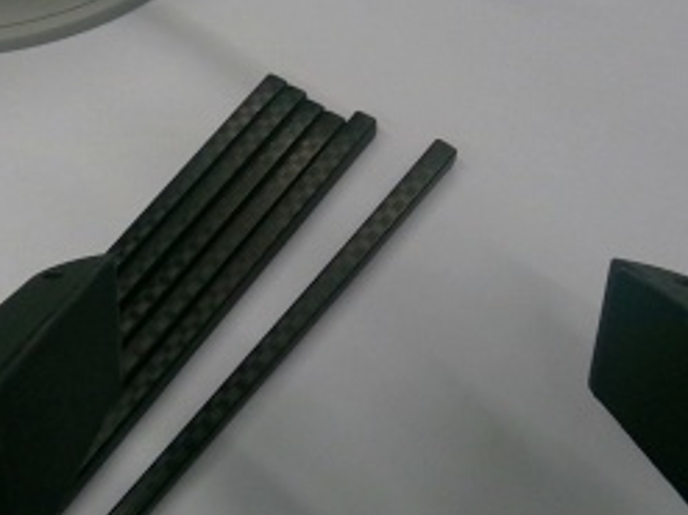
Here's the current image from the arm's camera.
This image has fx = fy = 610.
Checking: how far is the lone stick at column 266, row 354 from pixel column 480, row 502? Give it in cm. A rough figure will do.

Roughly 5 centimeters.

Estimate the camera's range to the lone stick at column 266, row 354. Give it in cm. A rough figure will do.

Roughly 13 centimeters.

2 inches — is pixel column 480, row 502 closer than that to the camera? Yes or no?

No.

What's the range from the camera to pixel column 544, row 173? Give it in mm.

Roughly 149 millimeters.

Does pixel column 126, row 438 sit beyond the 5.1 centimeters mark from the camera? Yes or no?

Yes.

